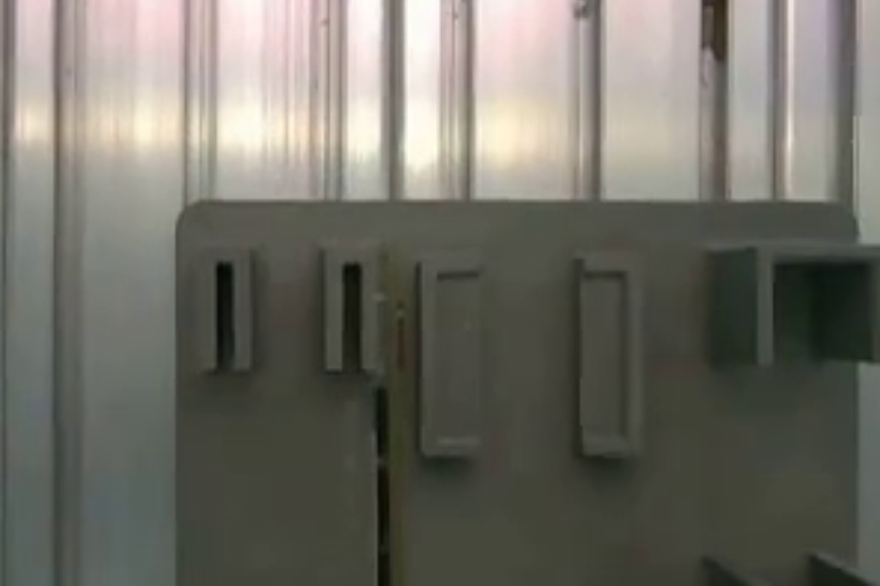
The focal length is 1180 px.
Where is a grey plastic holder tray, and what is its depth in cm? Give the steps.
Location: (631, 477)
Endpoints: (179, 522), (854, 522)
Size in pixels = 854 - 179 = 675 px
Real size: about 20.5 cm
Distance = focal length * real size / size in pixels = 1180 * 20.5 / 675 = 35.8 cm
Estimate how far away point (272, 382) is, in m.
0.354
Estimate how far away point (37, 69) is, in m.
0.361
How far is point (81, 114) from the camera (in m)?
0.362
